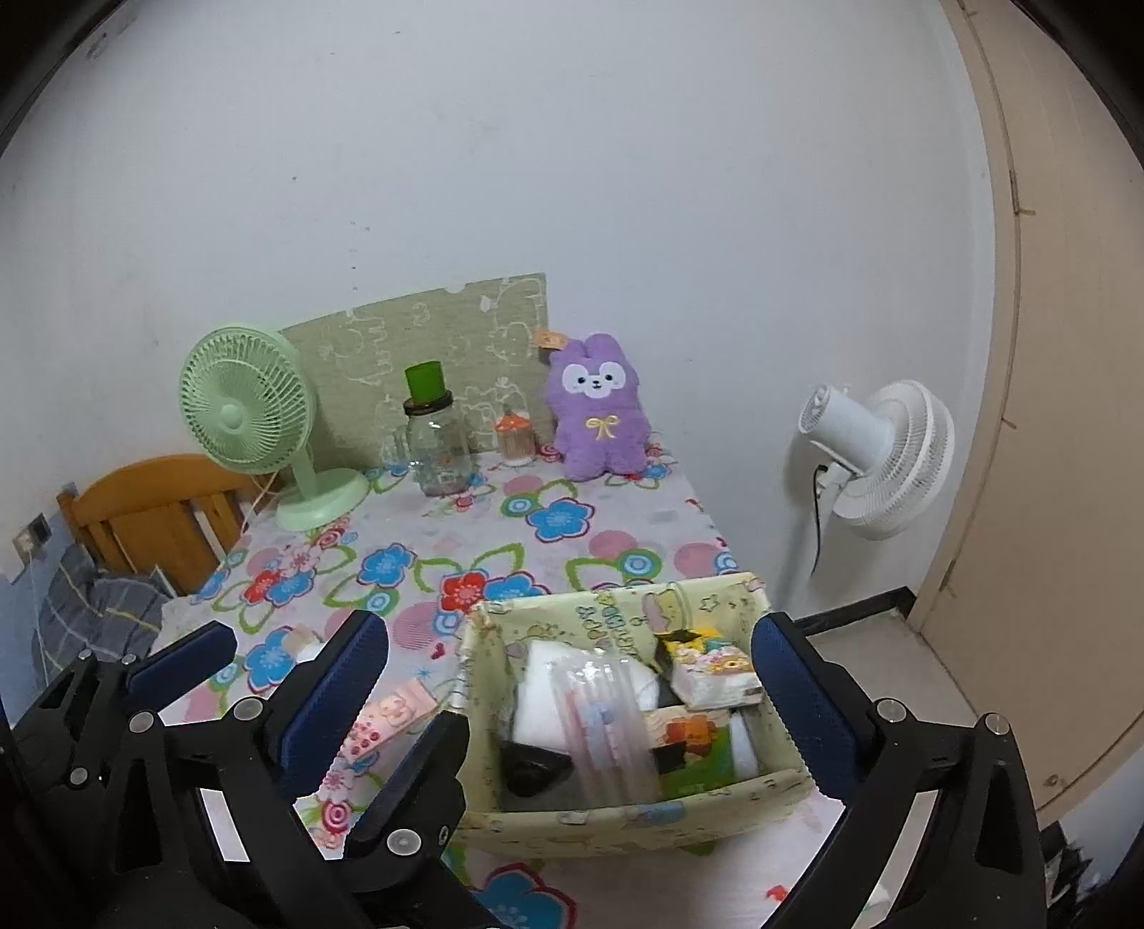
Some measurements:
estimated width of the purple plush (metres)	0.120
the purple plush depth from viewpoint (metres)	0.602
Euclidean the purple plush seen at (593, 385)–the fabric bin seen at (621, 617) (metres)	0.391
